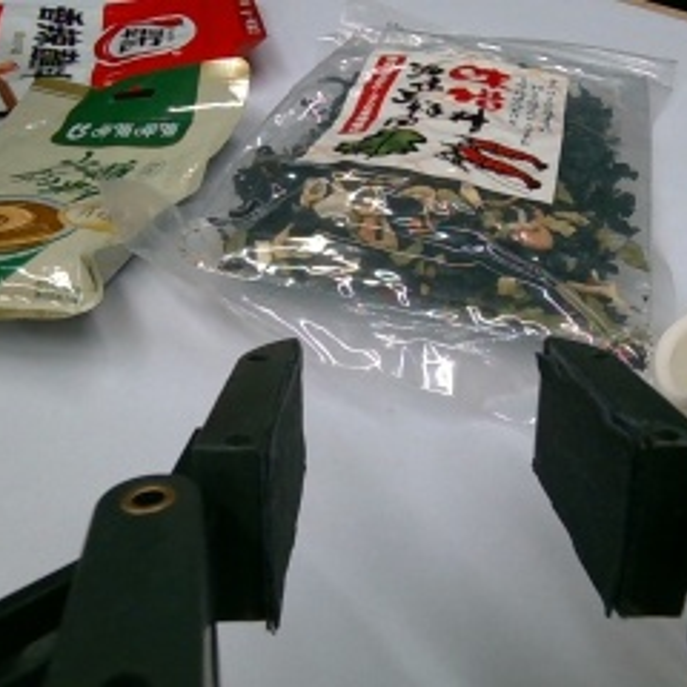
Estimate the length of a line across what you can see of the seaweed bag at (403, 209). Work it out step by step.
Physical span: about 17.5 cm
Edge pixels: (204, 191), (649, 232)
Apparent span = sqrt((649 - 204)^2 + (232 - 191)^2) = 447 px
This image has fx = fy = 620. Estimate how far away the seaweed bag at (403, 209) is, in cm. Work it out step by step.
Distance from the camera = focal length * physical span / apparent span = 620 * 17.5 / 447 = 24.3 cm
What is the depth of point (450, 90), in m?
0.286
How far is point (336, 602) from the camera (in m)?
0.151
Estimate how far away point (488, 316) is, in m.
0.197
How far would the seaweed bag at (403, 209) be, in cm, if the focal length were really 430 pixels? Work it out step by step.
Distance from the camera = focal length * physical span / apparent span = 430 * 17.5 / 447 = 16.8 cm
